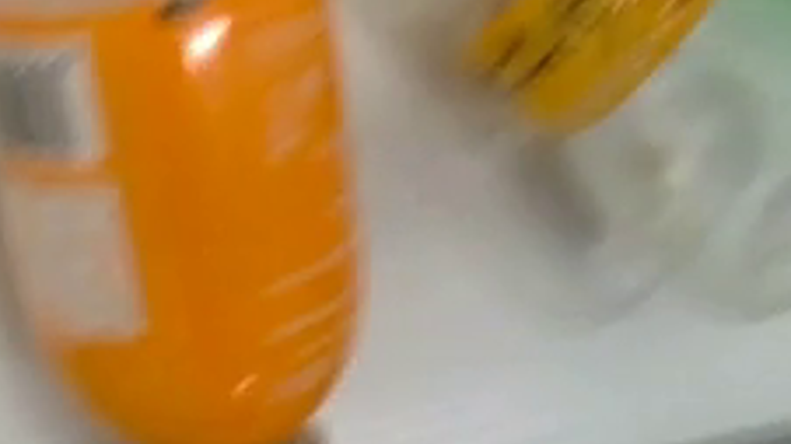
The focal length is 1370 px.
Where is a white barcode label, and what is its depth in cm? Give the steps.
Pixel: (36, 85)
Edge pixels: (42, 47), (42, 159)
Apparent span = 159 - 47 = 112 px
Real span ≈ 1.8 cm
Distance = focal length × real span / apparent span = 1370 × 1.8 / 112 = 22.0 cm
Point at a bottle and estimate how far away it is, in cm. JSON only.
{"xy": [155, 85], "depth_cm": 21.0}
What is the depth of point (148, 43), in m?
0.208
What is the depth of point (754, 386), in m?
0.330
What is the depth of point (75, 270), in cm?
22.9
